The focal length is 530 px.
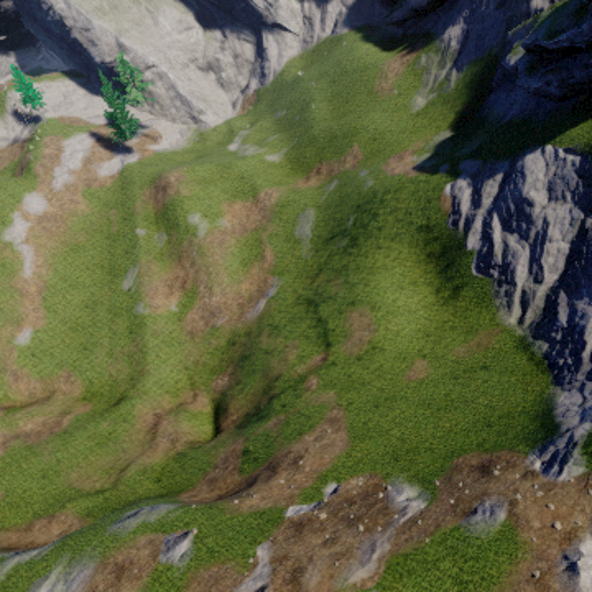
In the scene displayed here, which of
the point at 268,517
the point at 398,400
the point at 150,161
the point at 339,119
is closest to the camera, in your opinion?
the point at 268,517

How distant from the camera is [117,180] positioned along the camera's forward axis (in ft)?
206

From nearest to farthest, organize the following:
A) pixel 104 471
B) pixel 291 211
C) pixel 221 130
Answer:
pixel 104 471
pixel 291 211
pixel 221 130

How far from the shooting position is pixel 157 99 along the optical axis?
71.6 metres

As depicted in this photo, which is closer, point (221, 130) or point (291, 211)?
point (291, 211)

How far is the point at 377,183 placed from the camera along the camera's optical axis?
150 ft

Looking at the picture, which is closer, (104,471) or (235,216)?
(104,471)

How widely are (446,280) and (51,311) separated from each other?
38396mm

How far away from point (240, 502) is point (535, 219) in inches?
962

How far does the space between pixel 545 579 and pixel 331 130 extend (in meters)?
49.0

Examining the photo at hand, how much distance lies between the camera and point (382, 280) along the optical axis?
40049 millimetres

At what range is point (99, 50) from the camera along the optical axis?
69650mm

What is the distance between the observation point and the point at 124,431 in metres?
40.9

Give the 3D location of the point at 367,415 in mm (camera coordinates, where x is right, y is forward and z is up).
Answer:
(3985, 31087, -6703)

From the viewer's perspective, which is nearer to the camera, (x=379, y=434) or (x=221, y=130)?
(x=379, y=434)

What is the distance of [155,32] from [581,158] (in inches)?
2441

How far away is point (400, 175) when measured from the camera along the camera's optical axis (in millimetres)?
44537

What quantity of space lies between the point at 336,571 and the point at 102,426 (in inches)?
1057

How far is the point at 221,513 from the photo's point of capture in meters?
26.5

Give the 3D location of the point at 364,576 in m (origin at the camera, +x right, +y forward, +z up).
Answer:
(2.39, 20.13, -10.09)

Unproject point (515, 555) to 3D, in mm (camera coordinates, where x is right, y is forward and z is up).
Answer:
(7186, 18610, -8479)

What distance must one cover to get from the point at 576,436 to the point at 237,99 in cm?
6660

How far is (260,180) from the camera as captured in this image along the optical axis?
187ft
